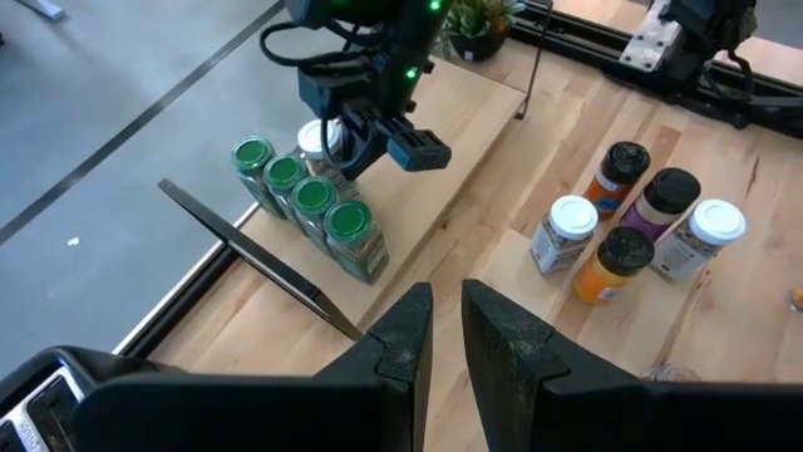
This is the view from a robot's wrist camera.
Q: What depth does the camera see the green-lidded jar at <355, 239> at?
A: About 36.3 cm.
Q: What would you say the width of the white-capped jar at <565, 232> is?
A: About 5.1 cm.
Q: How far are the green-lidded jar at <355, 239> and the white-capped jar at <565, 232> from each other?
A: About 20.6 cm.
